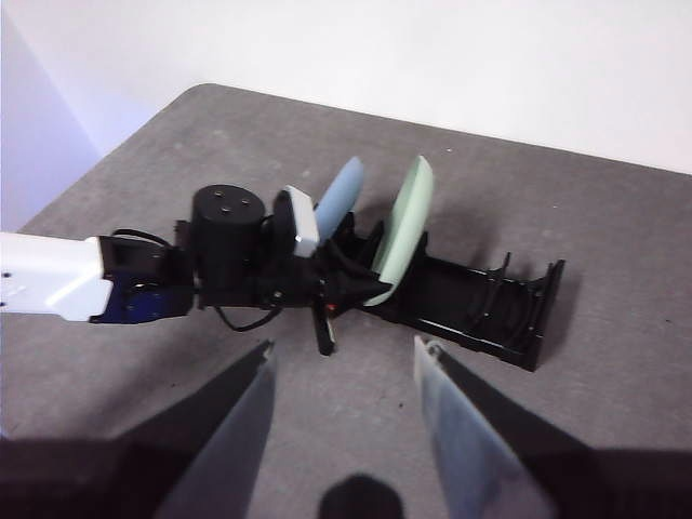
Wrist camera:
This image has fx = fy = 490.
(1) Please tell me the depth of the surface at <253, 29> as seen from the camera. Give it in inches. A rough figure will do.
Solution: 38 inches
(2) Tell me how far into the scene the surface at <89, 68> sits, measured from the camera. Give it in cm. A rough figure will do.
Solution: 128 centimetres
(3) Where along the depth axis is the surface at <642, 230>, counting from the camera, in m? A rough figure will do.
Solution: 0.70 metres
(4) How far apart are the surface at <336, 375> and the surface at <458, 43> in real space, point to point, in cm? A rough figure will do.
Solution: 55 centimetres
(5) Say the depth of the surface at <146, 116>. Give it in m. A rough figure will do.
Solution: 1.31 metres
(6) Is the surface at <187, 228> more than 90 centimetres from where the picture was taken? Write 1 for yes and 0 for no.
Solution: 0
